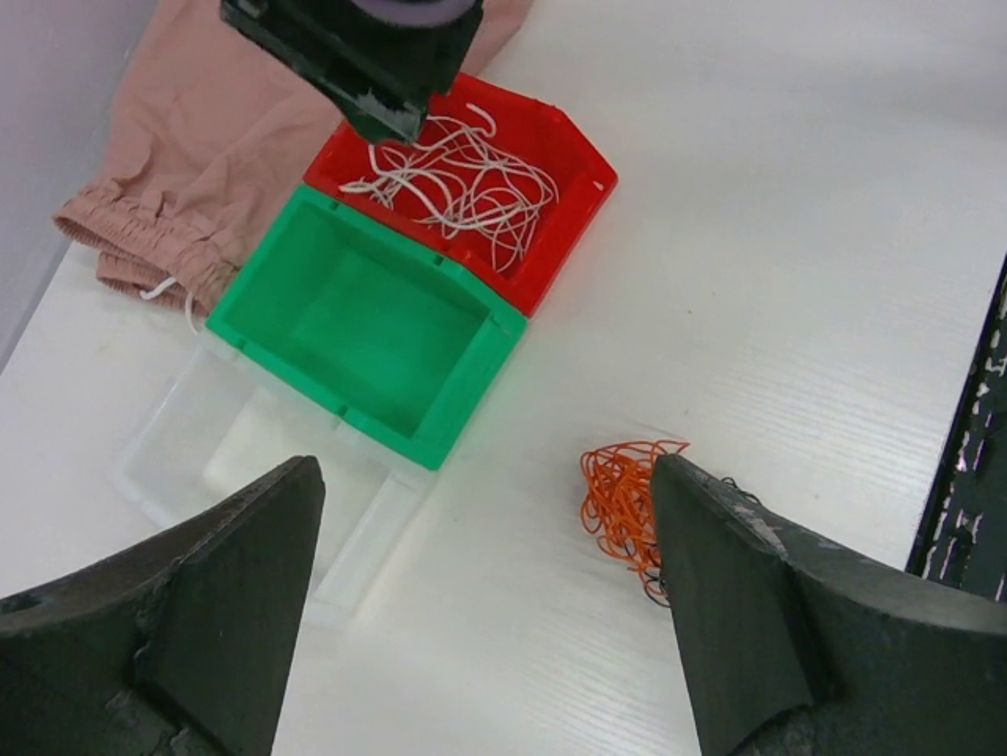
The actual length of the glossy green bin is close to 18.4 cm.
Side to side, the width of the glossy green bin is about 12.0 cm.
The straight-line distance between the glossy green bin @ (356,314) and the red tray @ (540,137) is 18.9 cm.
